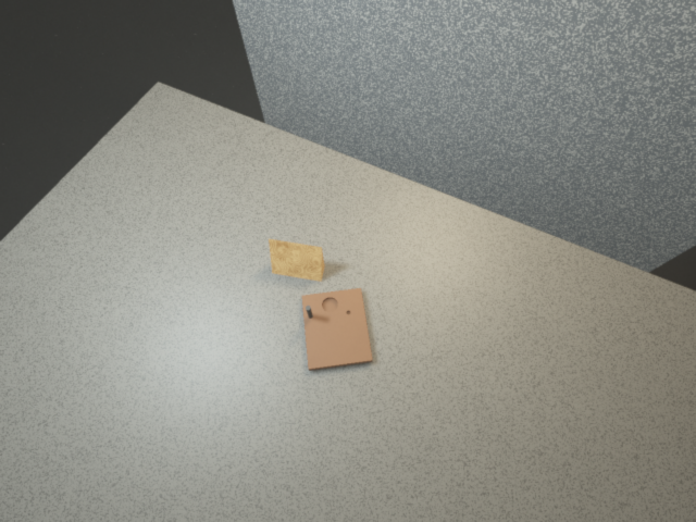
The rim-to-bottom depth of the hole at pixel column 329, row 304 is 0.5 centimeters.
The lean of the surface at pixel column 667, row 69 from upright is 0 degrees.
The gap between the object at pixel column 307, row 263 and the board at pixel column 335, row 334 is 2.0 centimeters.
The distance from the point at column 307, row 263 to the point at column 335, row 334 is 9.8 centimeters.
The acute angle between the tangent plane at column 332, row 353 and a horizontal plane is 0 degrees.
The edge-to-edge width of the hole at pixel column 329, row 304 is 2.0 centimeters.
